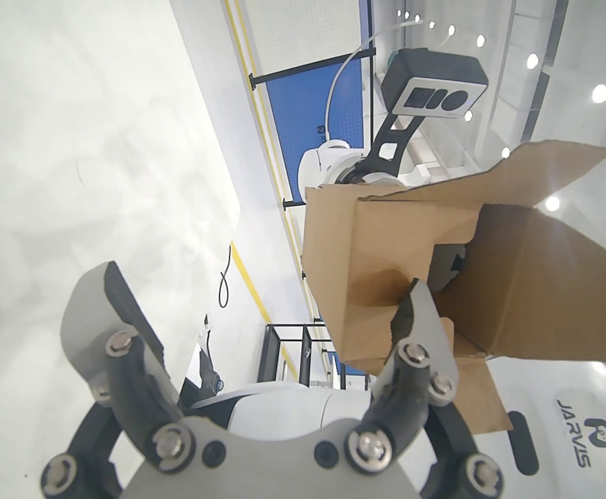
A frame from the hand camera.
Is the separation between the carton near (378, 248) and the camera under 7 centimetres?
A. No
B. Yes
A
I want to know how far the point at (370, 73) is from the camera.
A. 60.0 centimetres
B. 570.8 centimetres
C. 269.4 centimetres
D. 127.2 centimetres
C
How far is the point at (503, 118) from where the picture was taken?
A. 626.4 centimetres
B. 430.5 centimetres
B
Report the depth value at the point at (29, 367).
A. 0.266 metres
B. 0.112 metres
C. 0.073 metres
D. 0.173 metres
D
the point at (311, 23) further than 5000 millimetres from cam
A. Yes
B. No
B
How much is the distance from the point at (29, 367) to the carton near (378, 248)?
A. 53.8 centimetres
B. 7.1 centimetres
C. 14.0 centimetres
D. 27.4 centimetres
D
